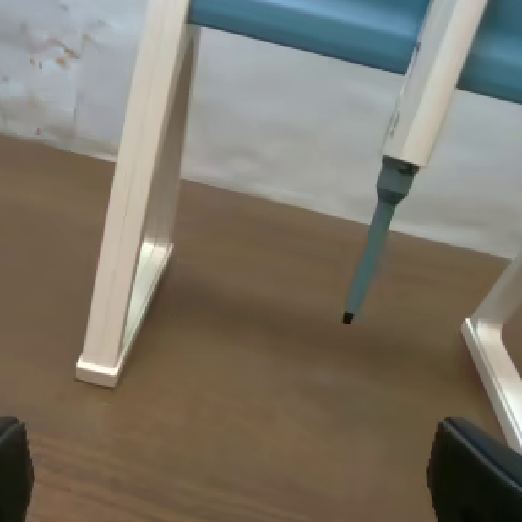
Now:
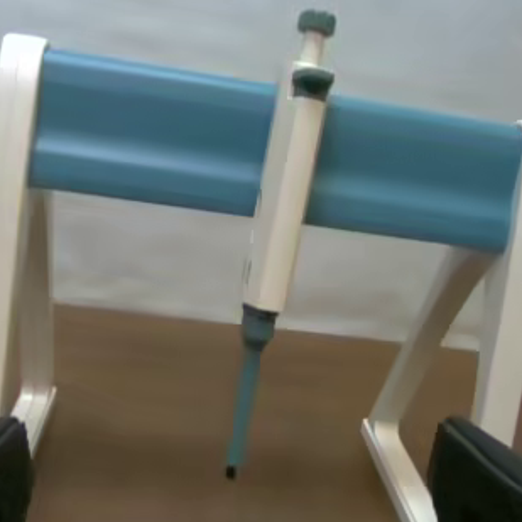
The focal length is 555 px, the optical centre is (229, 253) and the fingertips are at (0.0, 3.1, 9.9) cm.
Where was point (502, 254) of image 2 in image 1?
out of view
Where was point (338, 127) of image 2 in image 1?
out of view
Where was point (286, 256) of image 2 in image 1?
[437, 112]
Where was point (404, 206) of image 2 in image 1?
out of view
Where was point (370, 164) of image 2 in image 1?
out of view
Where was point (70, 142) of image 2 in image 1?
out of view
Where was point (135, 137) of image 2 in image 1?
out of view
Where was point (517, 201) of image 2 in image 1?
out of view
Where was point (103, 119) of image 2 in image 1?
out of view
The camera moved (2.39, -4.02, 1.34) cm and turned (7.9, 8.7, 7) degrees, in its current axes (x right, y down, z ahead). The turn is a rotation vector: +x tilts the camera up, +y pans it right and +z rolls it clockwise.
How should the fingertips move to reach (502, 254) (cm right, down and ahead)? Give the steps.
Match in image 1: out of view, so can't triangulate
Depth by eye ≈ 30.2 cm
Right of the camera ≈ 15.0 cm
Down from the camera ≈ 0.0 cm
Offset = (right, down, depth) - fingertips = (15.0, 0.0, 30.2) - (0.0, 3.1, 9.9) = (15.0, -3.1, 20.3) cm
Between the fingers? no
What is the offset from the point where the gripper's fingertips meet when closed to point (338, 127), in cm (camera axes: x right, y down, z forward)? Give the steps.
Match in image 1: out of view, so can't triangulate
Depth by eye ≈ 29.3 cm
Right of the camera = (x - centre x) · depth / focal length = (338 - 229) · 29.3 / 555 = 5.8 cm
Down from the camera = (y - centre y) · depth / focal length = (127 - 253) · 29.3 / 555 = -6.7 cm
Offset = (right, down, depth) - fingertips = (5.8, -6.7, 29.3) - (0.0, 3.1, 9.9) = (5.8, -9.8, 19.4) cm
Between the fingers? no
